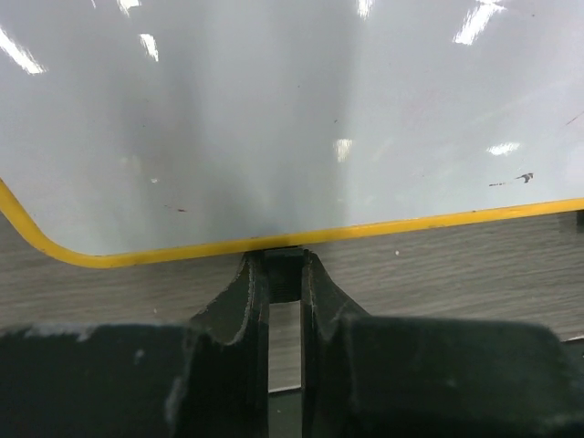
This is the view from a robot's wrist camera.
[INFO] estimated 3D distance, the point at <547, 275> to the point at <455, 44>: 13 cm.
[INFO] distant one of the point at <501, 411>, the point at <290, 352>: The point at <290, 352>.
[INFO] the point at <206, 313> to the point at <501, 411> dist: 7 cm.
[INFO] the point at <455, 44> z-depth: 9 cm.
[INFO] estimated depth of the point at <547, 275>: 17 cm.
